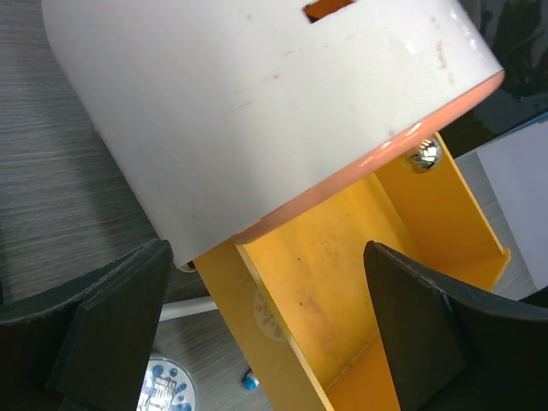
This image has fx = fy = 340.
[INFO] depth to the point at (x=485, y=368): 0.066 meters
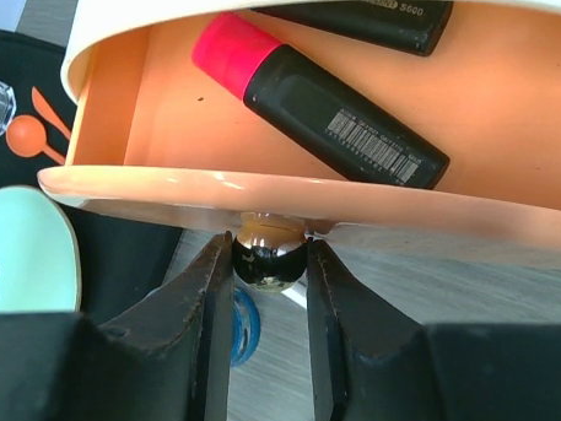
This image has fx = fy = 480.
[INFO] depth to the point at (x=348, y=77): 0.170 meters
